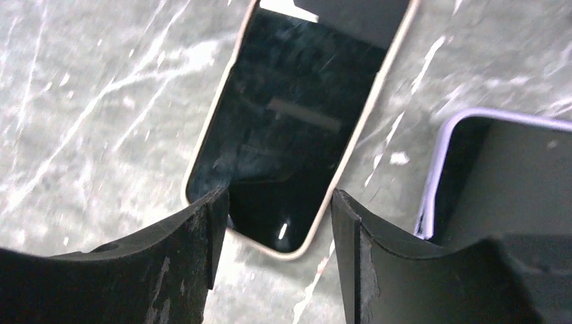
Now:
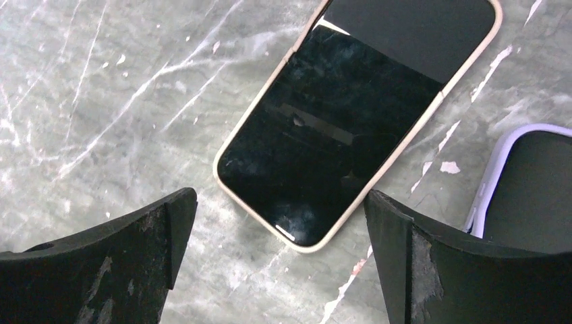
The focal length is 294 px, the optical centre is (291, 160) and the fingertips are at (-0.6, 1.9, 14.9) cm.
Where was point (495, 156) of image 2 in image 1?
[438, 143]
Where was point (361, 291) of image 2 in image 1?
[328, 289]
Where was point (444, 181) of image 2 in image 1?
[395, 173]
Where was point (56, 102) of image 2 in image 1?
[0, 130]
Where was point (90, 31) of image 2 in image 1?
[28, 53]
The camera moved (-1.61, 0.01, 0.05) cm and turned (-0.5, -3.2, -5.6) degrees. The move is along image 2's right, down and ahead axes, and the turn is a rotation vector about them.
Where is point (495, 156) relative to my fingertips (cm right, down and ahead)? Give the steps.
Same point in image 1: (438, 143)
Lens distortion: small
With the camera's turn undone = (438, 143) rotated by (0.5, 3.2, 5.6) degrees = (460, 156)
Disparity in x = 460 - 495 = -35 px
Pixels from centre = 460 - 291 = 169 px
Depth = (focal length × move right - pixels from centre × move ahead) / disparity = (294 × (-1.61) - 169 × 0.05) / (-35) = (-473.34 - 8.45) / (-35) = -481.79 / (-35) = 13.8 cm
Right of the camera = (x - centre x) × depth / focal length = (495 - 291) × 13.8 / 294 = 9.6 cm
Down from the camera = (y - centre y) × depth / focal length = (156 - 160) × 13.8 / 294 = -0.2 cm
Offset = (right, down, depth) - fingertips = (9.6, -0.2, 13.8) - (-0.6, 1.9, 14.9) = (10.2, -2.1, -1.1) cm
Would closing now pinch that exact spot? no
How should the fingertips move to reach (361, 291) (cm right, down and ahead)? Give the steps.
Same point in image 1: (328, 289)
Lens distortion: small
With the camera's turn undone = (328, 289) rotated by (0.5, 3.2, 5.6) degrees = (332, 291)
Disparity in x = 332 - 361 = -29 px
Pixels from centre = 332 - 291 = 41 px
Depth = (focal length × move right - pixels from centre × move ahead) / disparity = (294 × (-1.61) - 41 × 0.05) / (-29) = (-473.34 - 2.05) / (-29) = -475.39 / (-29) = 16.4 cm
Right of the camera = (x - centre x) × depth / focal length = (361 - 291) × 16.4 / 294 = 3.9 cm
Down from the camera = (y - centre y) × depth / focal length = (291 - 160) × 16.4 / 294 = 7.3 cm
Offset = (right, down, depth) - fingertips = (3.9, 7.3, 16.4) - (-0.6, 1.9, 14.9) = (4.5, 5.4, 1.5) cm
Would closing now pinch that exact spot? no
